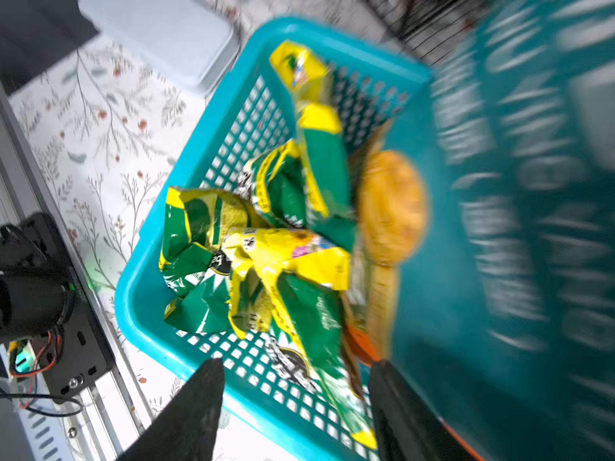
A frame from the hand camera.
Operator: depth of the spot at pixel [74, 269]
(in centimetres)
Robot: 29.1 cm.
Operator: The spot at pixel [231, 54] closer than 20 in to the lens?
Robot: Yes.
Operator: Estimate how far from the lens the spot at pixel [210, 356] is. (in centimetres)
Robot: 18.1 cm.
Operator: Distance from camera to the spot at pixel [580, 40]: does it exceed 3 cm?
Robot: Yes.
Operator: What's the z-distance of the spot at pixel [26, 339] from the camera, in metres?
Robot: 0.256 m.
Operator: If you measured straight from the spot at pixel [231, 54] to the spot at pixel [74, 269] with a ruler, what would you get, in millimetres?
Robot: 295 mm.
